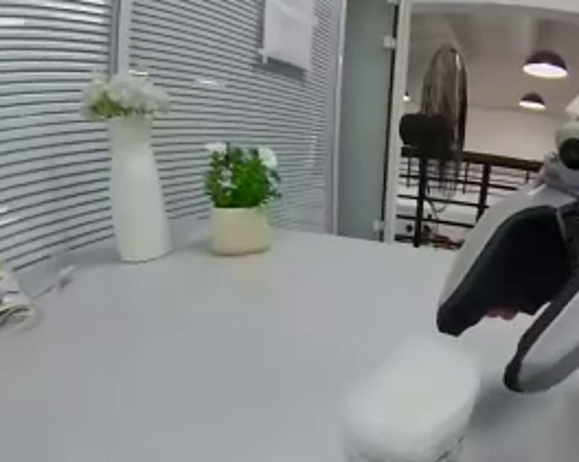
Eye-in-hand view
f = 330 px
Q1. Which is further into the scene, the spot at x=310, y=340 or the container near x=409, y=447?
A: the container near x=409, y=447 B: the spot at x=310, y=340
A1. B

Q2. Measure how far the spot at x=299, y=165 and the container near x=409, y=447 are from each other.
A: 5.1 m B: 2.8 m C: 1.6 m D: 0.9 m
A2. C

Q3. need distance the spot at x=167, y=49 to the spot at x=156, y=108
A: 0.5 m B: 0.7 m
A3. A

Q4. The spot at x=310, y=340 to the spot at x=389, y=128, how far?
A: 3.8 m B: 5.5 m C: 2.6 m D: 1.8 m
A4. C

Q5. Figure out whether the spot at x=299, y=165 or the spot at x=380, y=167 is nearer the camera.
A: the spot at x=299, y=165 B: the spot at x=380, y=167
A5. A

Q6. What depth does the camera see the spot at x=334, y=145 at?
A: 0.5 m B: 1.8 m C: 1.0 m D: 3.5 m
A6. B

